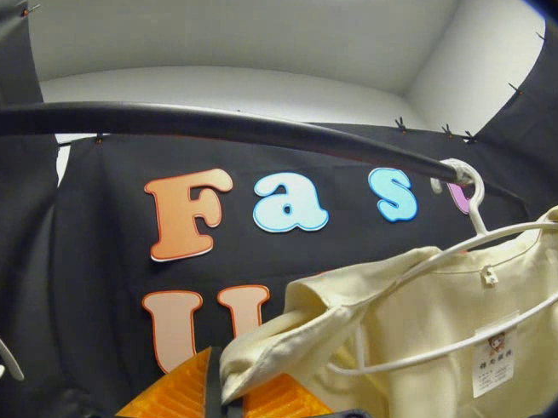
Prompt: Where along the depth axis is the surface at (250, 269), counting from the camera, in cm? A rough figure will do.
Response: 69

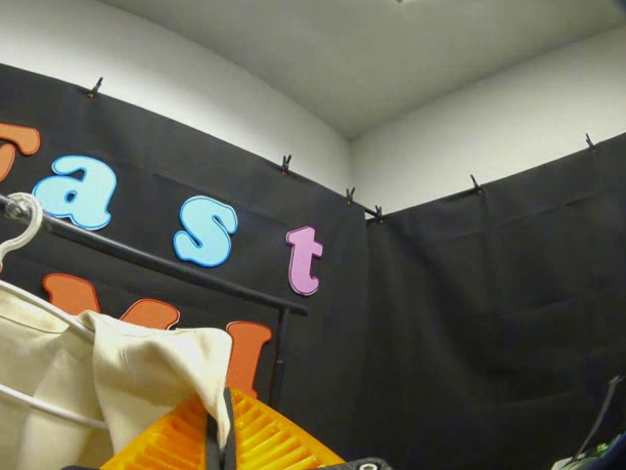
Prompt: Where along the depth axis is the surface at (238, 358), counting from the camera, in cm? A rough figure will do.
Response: 95

